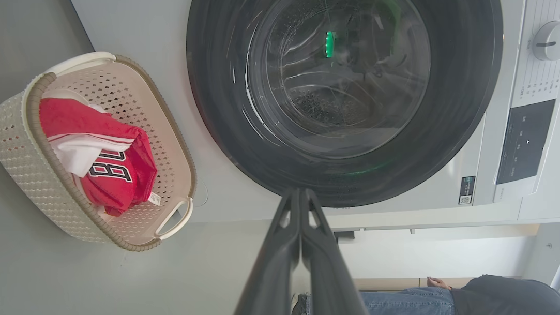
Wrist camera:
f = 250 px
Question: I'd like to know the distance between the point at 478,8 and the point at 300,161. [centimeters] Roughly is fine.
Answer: 34

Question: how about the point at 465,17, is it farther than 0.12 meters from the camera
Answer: Yes

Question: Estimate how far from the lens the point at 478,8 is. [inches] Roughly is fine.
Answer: 12

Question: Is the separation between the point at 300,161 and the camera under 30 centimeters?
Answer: No

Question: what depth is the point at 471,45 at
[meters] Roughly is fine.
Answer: 0.32

